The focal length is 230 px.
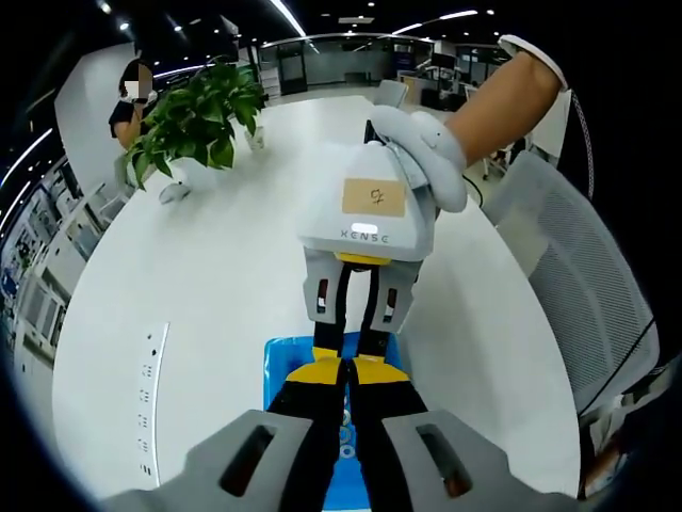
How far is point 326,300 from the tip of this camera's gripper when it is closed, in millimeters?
58

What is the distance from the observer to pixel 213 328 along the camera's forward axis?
0.840 feet

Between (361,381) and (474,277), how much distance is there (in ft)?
0.90

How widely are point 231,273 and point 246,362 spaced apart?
14.6cm

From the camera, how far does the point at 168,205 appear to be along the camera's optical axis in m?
0.49

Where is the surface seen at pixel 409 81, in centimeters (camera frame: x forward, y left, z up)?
(358.5, -136.9, 373.7)

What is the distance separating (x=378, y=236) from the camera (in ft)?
0.29

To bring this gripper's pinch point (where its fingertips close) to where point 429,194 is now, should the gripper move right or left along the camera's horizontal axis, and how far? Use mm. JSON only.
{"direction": "right", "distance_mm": 41}

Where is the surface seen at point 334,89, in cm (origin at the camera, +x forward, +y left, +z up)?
(525.3, 33.7, 490.7)

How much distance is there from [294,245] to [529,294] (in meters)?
0.38

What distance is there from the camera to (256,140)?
584 millimetres

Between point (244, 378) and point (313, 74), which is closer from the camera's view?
point (244, 378)

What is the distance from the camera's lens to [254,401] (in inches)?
7.70

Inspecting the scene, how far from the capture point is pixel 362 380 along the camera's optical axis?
82 mm

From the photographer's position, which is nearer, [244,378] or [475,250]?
[244,378]

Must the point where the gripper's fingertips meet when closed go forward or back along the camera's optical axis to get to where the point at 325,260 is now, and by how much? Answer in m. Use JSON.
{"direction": "forward", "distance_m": 0.044}

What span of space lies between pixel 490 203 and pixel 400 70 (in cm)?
553.0

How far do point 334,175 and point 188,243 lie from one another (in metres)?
0.42

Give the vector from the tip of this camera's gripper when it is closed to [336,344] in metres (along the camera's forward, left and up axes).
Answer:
(0.051, 0.011, -0.009)

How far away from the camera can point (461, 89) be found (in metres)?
3.64

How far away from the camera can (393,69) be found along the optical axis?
452.0 centimetres

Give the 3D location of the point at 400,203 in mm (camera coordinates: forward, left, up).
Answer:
(87, -22, 22)

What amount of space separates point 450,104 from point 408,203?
5471mm

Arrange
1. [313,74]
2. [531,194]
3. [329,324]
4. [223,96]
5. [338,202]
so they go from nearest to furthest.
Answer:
[338,202], [329,324], [531,194], [223,96], [313,74]

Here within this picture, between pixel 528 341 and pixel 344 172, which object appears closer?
pixel 344 172

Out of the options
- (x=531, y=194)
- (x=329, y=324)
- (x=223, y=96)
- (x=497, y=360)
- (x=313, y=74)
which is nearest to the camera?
(x=329, y=324)

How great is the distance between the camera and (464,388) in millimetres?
191
